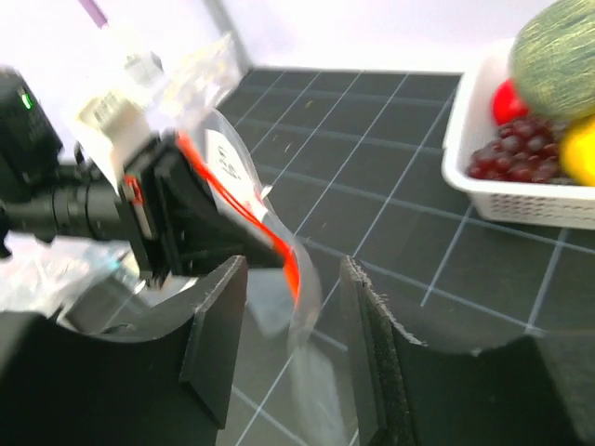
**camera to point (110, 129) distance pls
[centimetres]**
I'd say 20.5cm.

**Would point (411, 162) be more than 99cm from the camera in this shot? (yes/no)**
No

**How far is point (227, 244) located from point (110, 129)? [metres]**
About 0.109m apart.

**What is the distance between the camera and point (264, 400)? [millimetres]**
Around 418mm.

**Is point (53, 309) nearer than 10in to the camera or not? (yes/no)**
No

